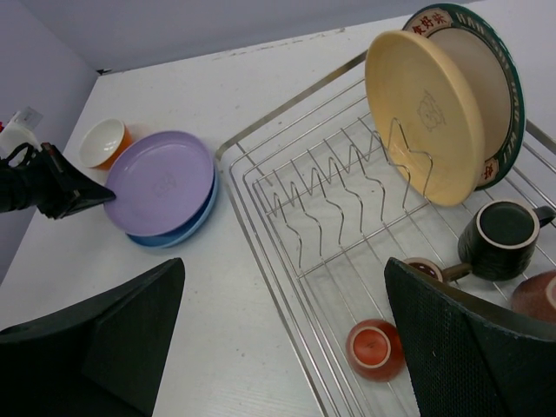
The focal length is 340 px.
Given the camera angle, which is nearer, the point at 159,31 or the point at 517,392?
the point at 517,392

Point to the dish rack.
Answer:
(287, 112)

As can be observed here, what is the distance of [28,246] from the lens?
0.712 m

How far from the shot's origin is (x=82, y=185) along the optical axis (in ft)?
1.695

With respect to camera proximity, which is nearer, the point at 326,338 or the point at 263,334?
the point at 326,338

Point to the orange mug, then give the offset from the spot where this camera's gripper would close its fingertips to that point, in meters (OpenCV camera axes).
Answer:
(374,347), offset (0.087, 0.109, 0.173)

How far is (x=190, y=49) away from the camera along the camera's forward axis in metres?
0.789

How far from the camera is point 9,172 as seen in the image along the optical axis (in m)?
0.443

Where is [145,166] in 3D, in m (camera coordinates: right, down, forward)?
(-0.251, -0.085, 0.613)

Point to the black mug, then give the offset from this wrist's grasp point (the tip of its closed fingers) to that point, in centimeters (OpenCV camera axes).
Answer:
[500,235], offset (19.3, 0.2, 15.1)

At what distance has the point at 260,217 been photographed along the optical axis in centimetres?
52.1

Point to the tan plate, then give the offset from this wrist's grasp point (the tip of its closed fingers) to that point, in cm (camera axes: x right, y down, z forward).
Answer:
(426, 112), offset (15.7, -12.9, 22.4)

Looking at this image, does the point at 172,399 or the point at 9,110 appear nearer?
the point at 172,399

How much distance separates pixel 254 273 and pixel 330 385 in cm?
17.8

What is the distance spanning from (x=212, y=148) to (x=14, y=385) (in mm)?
593

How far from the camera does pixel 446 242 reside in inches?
16.27

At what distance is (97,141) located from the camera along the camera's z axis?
70.5 centimetres

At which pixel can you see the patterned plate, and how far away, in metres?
[502,82], 0.300 metres

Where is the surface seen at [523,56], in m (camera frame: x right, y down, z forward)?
(0.334, -0.221, 0.473)

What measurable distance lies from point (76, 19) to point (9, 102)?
240mm

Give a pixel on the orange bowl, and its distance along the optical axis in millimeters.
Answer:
(105, 141), 707 millimeters

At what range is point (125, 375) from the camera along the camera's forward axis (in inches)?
3.69

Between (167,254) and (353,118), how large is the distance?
37.4cm
